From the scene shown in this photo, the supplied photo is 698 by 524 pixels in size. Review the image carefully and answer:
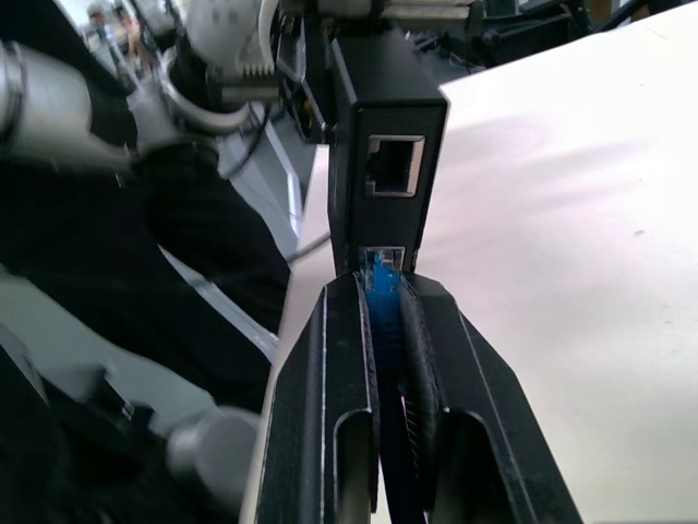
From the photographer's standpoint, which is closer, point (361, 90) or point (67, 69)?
point (361, 90)

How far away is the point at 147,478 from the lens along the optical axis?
38.4cm

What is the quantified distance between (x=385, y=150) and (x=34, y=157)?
0.862 feet

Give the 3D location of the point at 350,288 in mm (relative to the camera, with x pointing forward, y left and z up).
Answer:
(86, -1, -5)

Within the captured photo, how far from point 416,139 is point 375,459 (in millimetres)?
60

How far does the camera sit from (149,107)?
29.0 centimetres

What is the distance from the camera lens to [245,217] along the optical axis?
34.72 inches

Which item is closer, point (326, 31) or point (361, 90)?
point (361, 90)

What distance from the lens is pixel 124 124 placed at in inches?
11.19

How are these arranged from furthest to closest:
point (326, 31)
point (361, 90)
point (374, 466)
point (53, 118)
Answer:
point (53, 118)
point (326, 31)
point (361, 90)
point (374, 466)

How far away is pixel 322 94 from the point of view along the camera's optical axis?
108 millimetres

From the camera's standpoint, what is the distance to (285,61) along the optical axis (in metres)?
0.132

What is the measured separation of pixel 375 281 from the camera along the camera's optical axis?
9.6cm

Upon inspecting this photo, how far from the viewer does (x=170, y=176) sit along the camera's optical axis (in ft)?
1.025

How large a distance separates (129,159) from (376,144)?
0.261 meters

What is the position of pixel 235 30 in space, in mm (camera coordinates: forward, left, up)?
(239, 61, 129)

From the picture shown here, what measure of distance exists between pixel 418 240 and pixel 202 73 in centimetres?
22.2

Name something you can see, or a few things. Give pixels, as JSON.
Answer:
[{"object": "blue Ethernet cable", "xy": [384, 286]}]
